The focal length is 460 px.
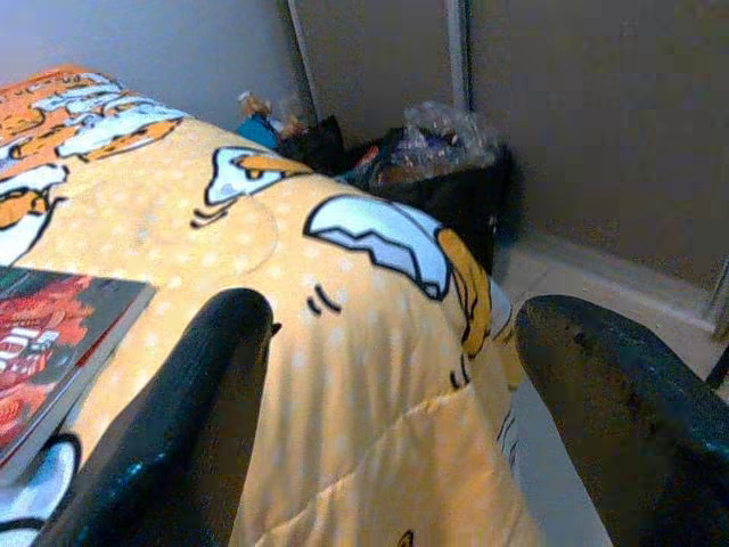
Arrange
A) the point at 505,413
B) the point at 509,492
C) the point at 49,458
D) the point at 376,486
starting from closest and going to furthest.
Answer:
the point at 49,458 < the point at 376,486 < the point at 509,492 < the point at 505,413

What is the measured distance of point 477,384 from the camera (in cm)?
39.7

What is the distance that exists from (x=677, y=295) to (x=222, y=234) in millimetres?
951

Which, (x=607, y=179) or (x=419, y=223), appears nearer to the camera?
(x=419, y=223)

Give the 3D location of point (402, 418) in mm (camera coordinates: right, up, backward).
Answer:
(28, -106, -331)

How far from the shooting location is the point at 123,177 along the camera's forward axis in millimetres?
481

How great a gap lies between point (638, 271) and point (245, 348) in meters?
1.081

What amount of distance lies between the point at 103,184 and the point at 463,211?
0.692m

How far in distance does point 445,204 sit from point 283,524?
0.753 meters

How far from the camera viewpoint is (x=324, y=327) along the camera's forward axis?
30.7cm

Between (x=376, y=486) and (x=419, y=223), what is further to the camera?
(x=419, y=223)

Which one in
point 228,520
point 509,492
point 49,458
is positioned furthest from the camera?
point 509,492

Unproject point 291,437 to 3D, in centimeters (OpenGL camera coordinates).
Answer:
(-4.5, -10.3, -28.6)

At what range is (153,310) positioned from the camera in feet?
1.024

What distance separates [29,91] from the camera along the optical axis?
0.962 metres

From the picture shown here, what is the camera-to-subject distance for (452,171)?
0.971 meters

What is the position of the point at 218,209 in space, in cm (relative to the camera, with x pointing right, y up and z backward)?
(-12.6, 5.3, -39.8)

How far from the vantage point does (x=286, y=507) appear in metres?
0.286

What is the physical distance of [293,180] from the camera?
431mm

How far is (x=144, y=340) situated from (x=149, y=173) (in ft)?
0.810

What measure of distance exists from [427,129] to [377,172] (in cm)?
14.5

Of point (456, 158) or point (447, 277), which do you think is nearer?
point (447, 277)

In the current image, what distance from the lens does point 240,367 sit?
80 millimetres
